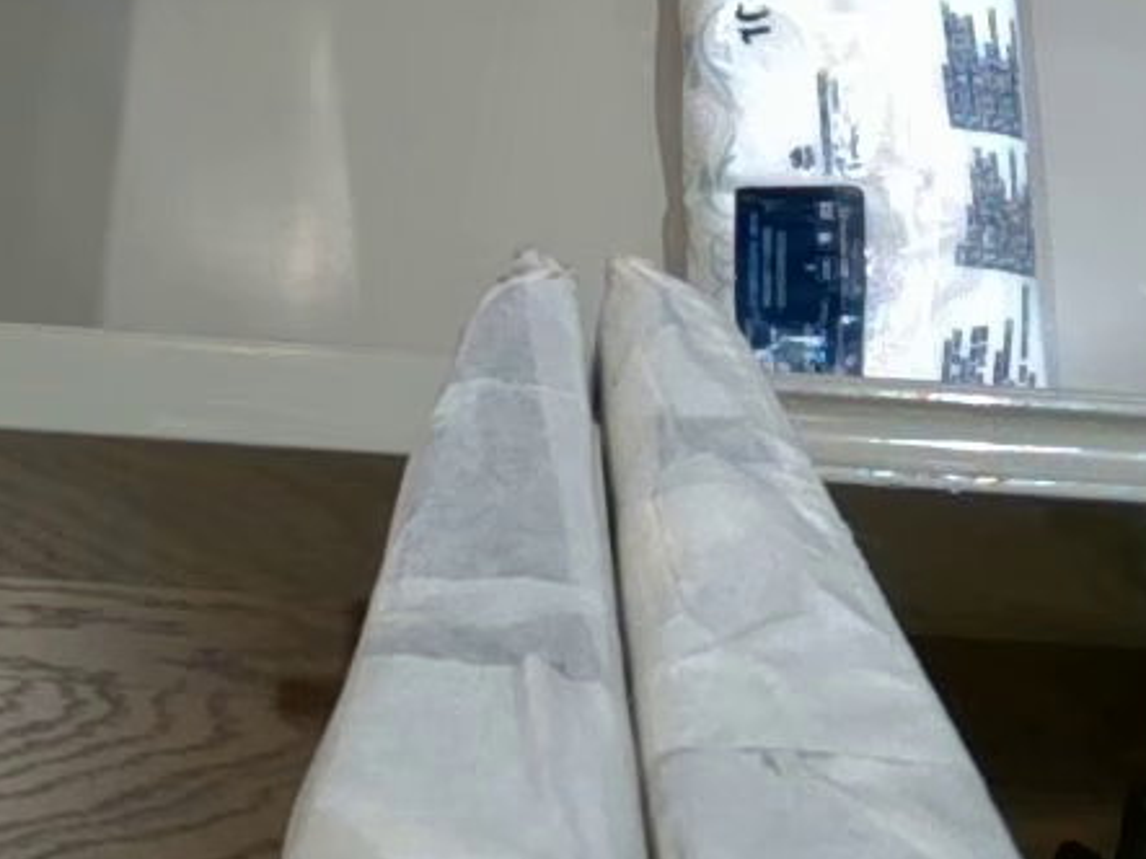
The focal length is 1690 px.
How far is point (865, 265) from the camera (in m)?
0.48
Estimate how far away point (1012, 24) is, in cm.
50.3
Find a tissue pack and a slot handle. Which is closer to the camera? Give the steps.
Tissue pack: at (865, 138), depth ≈ 48.9 cm
Slot handle: at (1028, 443), depth ≈ 29.5 cm
Depths: 29.5 < 48.9
Answer: slot handle
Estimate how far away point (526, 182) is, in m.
0.53
